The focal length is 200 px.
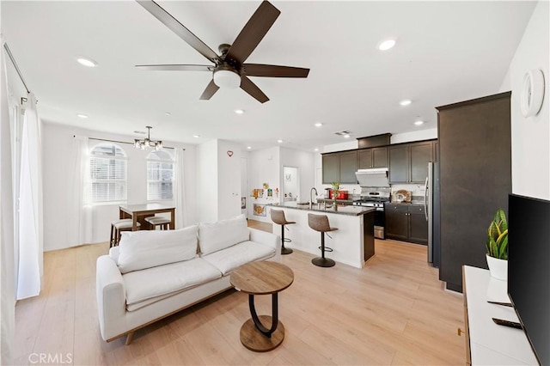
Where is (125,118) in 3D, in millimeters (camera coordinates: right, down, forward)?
(-2816, -1209, 3816)

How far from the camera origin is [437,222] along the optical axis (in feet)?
11.1

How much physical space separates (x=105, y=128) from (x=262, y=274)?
4.97m

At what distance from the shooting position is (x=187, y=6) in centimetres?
141

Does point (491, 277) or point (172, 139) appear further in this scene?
point (172, 139)

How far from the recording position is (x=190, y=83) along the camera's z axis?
248cm

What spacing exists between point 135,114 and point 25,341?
3.18 metres

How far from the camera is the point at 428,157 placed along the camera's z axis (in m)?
4.50

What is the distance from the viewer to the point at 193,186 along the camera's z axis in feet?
20.9

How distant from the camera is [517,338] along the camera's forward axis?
37.4 inches

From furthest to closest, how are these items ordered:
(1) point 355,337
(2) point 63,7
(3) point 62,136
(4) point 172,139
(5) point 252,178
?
1. (5) point 252,178
2. (4) point 172,139
3. (3) point 62,136
4. (1) point 355,337
5. (2) point 63,7

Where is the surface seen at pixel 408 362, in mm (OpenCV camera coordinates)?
(1033, 1391, 1562)

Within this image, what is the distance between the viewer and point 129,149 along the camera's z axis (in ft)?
17.1

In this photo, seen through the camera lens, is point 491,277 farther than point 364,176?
No

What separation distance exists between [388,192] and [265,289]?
492 centimetres

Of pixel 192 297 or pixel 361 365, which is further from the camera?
pixel 192 297

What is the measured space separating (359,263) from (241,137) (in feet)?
13.1

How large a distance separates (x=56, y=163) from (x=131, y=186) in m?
1.42

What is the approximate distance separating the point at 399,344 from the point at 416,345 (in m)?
0.14

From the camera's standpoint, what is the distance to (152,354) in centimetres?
164

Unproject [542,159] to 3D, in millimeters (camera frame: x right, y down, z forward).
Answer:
(1899, -168, 1434)

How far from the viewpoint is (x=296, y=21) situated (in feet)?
5.02

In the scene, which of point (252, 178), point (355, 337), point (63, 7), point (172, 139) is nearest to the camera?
point (63, 7)
